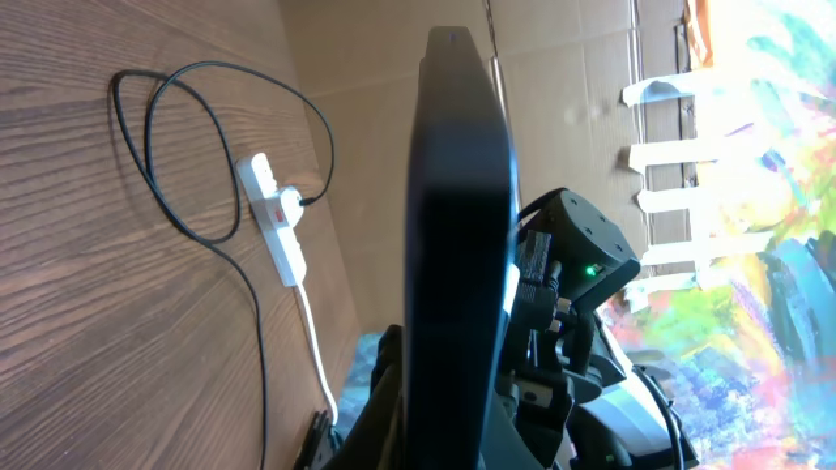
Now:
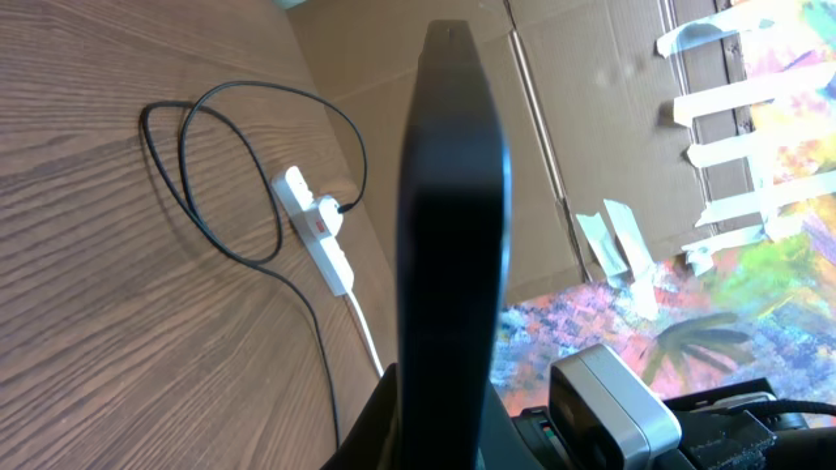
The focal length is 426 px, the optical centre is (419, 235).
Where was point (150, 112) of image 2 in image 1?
[123, 78]
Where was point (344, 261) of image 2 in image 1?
[298, 253]
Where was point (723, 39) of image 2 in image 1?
[680, 99]
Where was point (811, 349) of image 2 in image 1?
[723, 392]
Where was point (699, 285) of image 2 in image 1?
[633, 321]
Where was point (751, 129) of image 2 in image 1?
[695, 184]
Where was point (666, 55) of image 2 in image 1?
[630, 104]
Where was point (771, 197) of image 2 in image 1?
[705, 249]
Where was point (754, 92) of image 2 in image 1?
[701, 150]
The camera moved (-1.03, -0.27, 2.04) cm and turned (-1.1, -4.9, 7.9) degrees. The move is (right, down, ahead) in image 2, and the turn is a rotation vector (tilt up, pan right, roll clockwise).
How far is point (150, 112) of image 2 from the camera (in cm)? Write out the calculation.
Same point in image 1: (123, 78)
Lens distortion: small
Corrected for the turn = (123, 78) rotated by (1.1, 4.9, -7.9) degrees = (155, 115)
Parallax in x = 155 - 150 = 5 px, too small to triangulate
Estimated depth ≈ 38.8 cm
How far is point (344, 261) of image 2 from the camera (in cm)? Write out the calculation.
Same point in image 1: (298, 253)
Lens distortion: small
Corrected for the turn = (298, 253) rotated by (1.1, 4.9, -7.9) degrees = (339, 258)
Parallax in x = 339 - 344 = -5 px, too small to triangulate
Estimated depth ≈ 67.2 cm
